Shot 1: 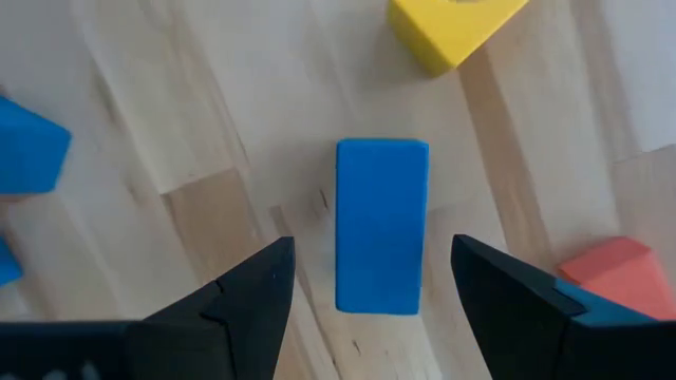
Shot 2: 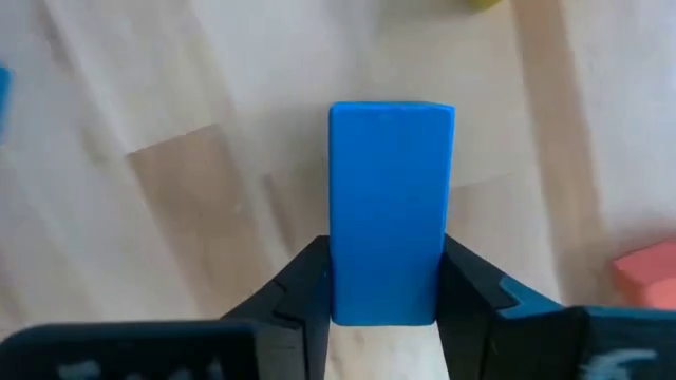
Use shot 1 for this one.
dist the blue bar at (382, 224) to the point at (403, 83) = 5.8 cm.
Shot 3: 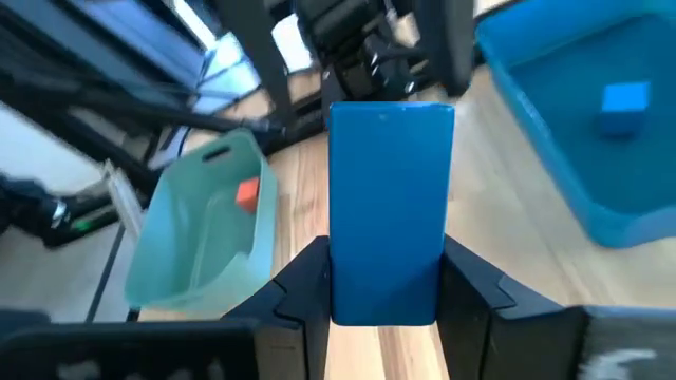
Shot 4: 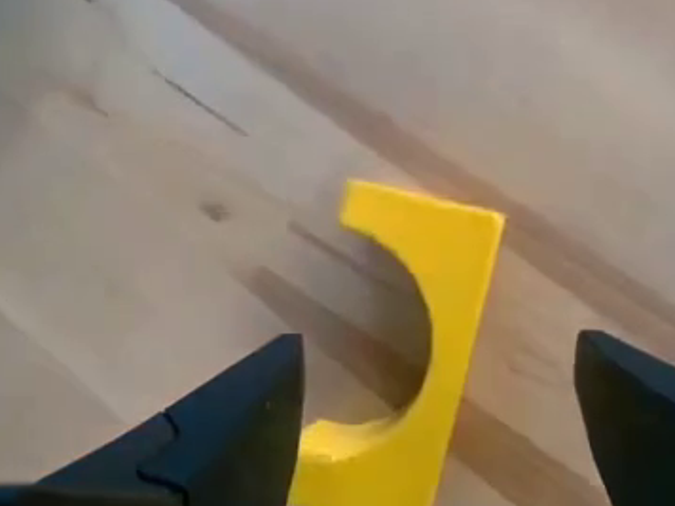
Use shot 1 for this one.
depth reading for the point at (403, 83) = 13.5 cm.
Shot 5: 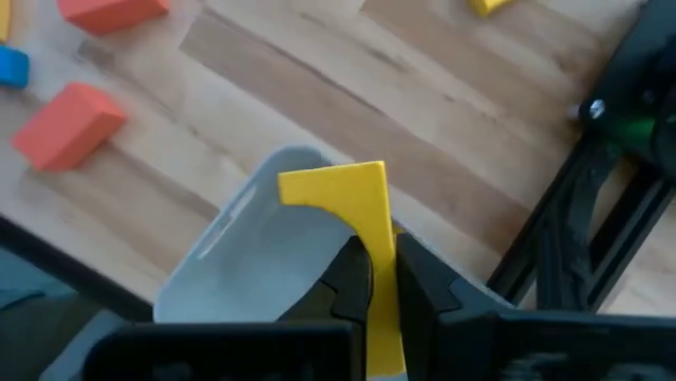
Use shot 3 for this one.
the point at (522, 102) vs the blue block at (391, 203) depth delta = 20.0 cm.
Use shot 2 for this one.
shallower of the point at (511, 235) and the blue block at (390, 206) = The blue block at (390, 206).
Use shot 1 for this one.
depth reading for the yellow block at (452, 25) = 10.1 cm.
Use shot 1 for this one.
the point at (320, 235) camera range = 15.2 cm.
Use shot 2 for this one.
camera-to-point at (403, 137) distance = 8.0 cm.
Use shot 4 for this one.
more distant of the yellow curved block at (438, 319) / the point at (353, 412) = The point at (353, 412).
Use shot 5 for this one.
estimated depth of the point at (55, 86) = 26.0 cm.
